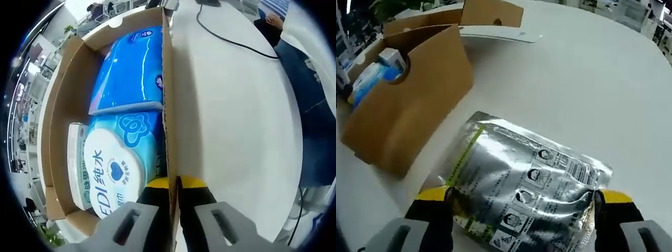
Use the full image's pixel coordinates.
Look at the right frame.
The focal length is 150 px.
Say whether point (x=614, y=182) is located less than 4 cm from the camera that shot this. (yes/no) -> No.
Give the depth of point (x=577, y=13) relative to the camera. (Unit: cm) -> It's 44.9 cm away.
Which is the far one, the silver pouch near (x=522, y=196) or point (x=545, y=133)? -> Point (x=545, y=133), by depth.
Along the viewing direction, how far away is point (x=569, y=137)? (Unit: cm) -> It's roughly 14.1 cm from the lens.
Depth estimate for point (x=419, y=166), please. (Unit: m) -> Its depth is about 0.139 m.
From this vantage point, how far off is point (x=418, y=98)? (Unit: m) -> Point (x=418, y=98) sits about 0.122 m away.
